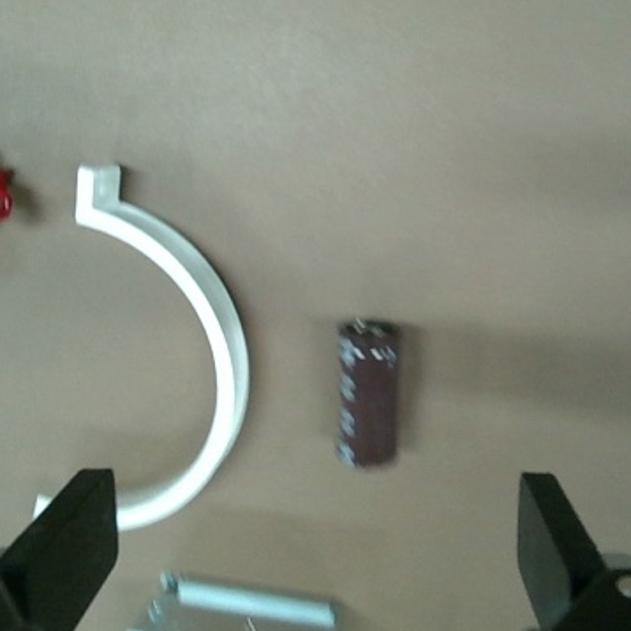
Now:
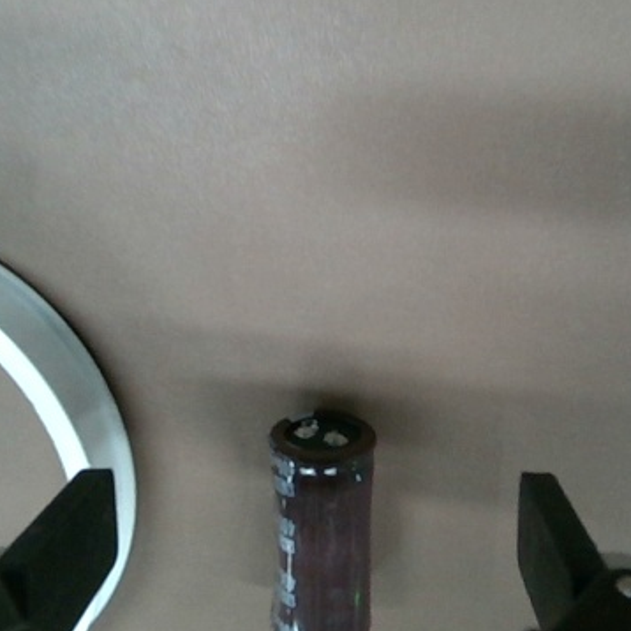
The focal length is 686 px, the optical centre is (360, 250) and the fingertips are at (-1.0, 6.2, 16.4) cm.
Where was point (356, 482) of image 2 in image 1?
[392, 360]
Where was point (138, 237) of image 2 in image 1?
[257, 211]
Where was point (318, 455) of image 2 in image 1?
[368, 341]
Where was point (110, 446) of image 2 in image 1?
[234, 340]
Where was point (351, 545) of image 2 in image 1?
[388, 398]
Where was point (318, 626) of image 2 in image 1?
[365, 446]
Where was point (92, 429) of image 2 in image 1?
[227, 325]
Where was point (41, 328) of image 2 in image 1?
[197, 266]
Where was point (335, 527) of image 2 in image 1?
[378, 385]
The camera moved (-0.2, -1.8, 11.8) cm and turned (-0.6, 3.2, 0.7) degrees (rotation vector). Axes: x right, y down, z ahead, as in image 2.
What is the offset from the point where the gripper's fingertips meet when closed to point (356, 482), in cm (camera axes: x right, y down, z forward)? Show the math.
Match in image 1: (392, 360)
Lens distortion: small
Without the rotation = (392, 360) rotated by (0.6, -3.2, -0.7) degrees = (355, 352)
Parallax in y = 352 - 482 = -130 px
Pixels from centre = 352 - 250 = 102 px
Depth = (focal length × move down - pixels from centre × move ahead) / parallax = (686 × (-1.8) - 102 × 11.8) / (-130) = (-1234.8 - 1203.6) / (-130) = -2438.4 / (-130) = 18.8 cm
Right of the camera = (x - centre x) × depth / focal length = (356 - 360) × 18.8 / 686 = -0.1 cm
Down from the camera = (y - centre y) × depth / focal length = (482 - 250) × 18.8 / 686 = 6.4 cm
Offset = (right, down, depth) - fingertips = (-0.1, 6.4, 18.8) - (-1.0, 6.2, 16.4) = (0.9, 0.2, 2.4) cm
If I closed now, would that point be between the fingertips? no
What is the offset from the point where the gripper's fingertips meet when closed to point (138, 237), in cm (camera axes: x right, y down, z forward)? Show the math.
Match in image 1: (257, 211)
Lens distortion: small
Without the rotation = (257, 211) rotated by (0.6, -3.2, -0.7) degrees = (217, 205)
Parallax in x = 217 - 138 = 79 px
Pixels from centre = 217 - 360 = -143 px
Depth = (focal length × move right - pixels from centre × move ahead) / parallax = (686 × (-0.2) - (-143) × 11.8) / 79 = (-137.2 - (-1687.4)) / 79 = 1550.2 / 79 = 19.6 cm
Right of the camera = (x - centre x) × depth / focal length = (138 - 360) × 19.6 / 686 = -6.3 cm
Down from the camera = (y - centre y) × depth / focal length = (237 - 250) × 19.6 / 686 = -0.4 cm
Offset = (right, down, depth) - fingertips = (-6.3, -0.4, 19.6) - (-1.0, 6.2, 16.4) = (-5.3, -6.6, 3.2) cm
If I closed now, would that point be between the fingertips? no
